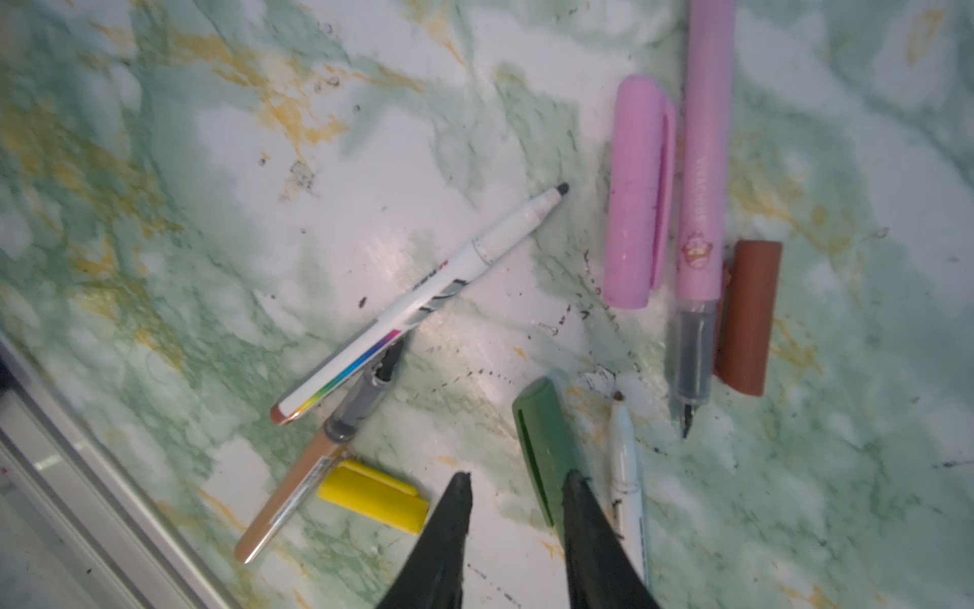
* **the dark green pen cap at pixel 546,440 left-right relation to gripper:** right
* **the white pen at pixel 472,261 fingertip range (cm):** 6
* **the yellow cap at pixel 356,487 side relative to gripper (left/right):** left
* **planar fingertip move to the pink cap at pixel 644,132 (cm; positive means right and up):** (4, 8)
* **the yellow cap at pixel 356,487 forward separation from fingertips along the gripper's axis (cm):** 2
* **EE vertical move in image to aim at the pink pen at pixel 715,119:** up
